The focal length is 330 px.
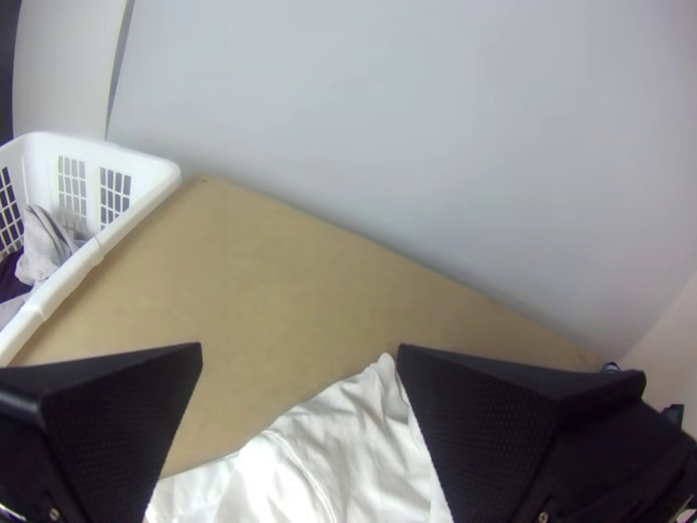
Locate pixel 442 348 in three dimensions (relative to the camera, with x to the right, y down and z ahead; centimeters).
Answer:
(13.3, 11.8, 44.2)

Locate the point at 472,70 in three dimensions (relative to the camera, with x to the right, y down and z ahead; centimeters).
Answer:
(25.2, -36.3, 53.8)

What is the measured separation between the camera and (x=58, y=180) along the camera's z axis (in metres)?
0.451

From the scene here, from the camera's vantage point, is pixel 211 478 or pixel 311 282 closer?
pixel 211 478

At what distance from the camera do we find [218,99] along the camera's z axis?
62.2cm

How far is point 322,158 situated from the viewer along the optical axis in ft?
2.220

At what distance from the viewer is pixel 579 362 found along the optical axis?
0.602m

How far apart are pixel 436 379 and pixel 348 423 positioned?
0.244m

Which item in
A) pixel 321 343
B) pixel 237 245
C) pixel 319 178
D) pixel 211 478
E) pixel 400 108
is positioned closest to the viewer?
pixel 211 478

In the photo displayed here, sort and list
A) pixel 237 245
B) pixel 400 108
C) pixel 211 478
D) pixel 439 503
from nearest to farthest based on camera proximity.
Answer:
1. pixel 211 478
2. pixel 439 503
3. pixel 237 245
4. pixel 400 108

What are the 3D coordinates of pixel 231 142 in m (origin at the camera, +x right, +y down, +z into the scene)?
(-0.251, -0.266, 0.676)

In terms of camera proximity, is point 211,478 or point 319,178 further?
point 319,178

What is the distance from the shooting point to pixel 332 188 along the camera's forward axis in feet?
2.339

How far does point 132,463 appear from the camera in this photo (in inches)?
2.10

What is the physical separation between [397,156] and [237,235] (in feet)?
1.250

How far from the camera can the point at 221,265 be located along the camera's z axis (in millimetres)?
380

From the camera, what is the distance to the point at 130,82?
59.7 centimetres

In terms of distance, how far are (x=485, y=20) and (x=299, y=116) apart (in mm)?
433

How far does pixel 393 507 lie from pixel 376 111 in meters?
0.631

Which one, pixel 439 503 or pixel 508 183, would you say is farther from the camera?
pixel 508 183

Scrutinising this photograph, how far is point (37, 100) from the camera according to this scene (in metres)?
0.610

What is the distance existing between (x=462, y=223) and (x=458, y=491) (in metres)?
0.705

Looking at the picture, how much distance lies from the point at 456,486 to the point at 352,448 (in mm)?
236
